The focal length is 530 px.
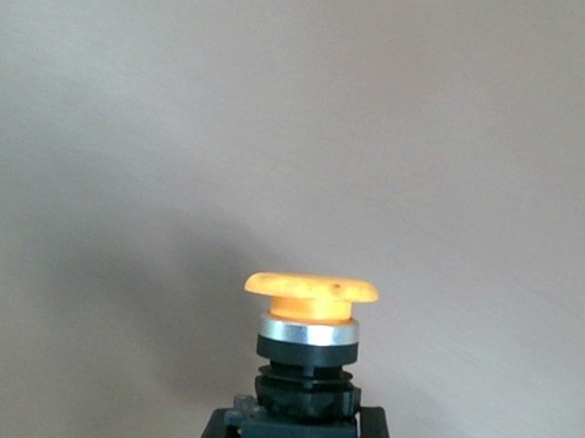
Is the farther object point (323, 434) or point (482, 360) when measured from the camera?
point (482, 360)

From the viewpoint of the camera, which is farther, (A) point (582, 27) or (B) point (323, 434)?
(A) point (582, 27)

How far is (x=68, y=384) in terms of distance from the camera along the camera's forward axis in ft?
0.817

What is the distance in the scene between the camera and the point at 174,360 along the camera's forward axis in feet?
0.821

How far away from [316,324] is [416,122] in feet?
0.540

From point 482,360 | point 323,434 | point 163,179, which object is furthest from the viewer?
point 163,179

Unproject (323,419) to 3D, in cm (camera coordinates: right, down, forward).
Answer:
(0.8, 5.2, 13.4)

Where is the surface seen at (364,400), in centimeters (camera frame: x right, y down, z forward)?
(3.4, 8.6, 24.3)

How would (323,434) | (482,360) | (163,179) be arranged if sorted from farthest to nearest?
(163,179) > (482,360) > (323,434)

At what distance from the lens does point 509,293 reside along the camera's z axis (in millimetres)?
250

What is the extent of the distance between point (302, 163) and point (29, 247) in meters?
0.139

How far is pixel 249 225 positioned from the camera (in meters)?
0.262

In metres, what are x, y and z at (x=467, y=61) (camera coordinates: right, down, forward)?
(0.093, -0.083, 0.275)

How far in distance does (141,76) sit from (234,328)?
0.451ft

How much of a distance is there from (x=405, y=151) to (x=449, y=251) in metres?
0.056

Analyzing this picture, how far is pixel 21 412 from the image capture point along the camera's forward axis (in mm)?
247

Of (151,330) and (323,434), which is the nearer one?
(323,434)

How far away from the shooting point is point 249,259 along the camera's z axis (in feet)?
0.848

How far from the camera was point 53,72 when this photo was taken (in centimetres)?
28.1

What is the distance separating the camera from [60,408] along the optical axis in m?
0.247

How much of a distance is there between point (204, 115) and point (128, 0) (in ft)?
0.251

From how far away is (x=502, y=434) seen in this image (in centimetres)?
23.7

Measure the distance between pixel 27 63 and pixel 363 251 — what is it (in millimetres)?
197
